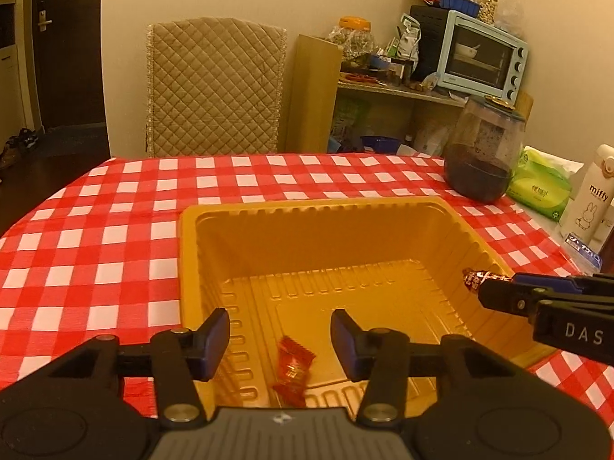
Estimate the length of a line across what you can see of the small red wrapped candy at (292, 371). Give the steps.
Actual span ≈ 2.3 cm
Opposite edges: (277, 368), (308, 375)
Span in pixels = √((308 − 277)² + (375 − 368)²) = 32 px
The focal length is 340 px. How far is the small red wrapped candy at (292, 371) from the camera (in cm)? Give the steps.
Distance = focal length × actual span / span in pixels = 340 × 2.3 / 32 = 24.4 cm
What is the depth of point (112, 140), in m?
1.187
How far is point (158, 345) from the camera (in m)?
0.090
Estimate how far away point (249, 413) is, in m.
0.060
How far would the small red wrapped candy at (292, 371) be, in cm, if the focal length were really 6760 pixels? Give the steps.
Distance = focal length × actual span / span in pixels = 6760 × 2.3 / 32 = 485.9 cm
